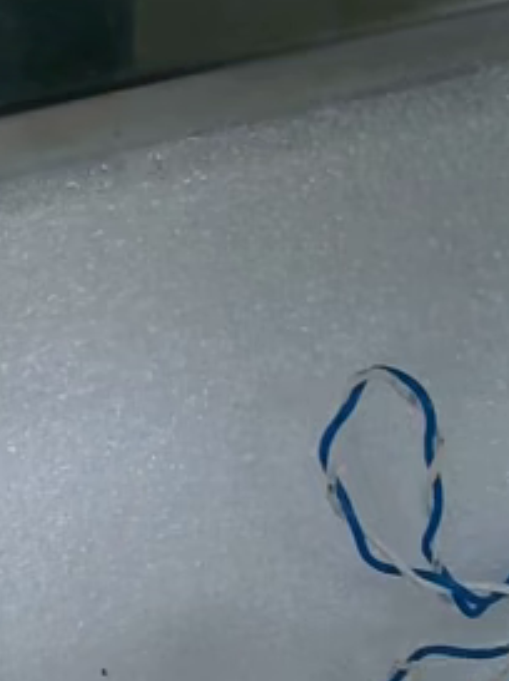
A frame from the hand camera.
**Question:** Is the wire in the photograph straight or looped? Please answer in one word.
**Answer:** Looped

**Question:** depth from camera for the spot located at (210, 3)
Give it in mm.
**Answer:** About 80mm.

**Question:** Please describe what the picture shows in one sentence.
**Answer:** The picture shows blue and white twisted wire lying on a pale grey, speckled surface, with a raised edge and a dark area at the top.

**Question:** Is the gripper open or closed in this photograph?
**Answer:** No gripper is visible

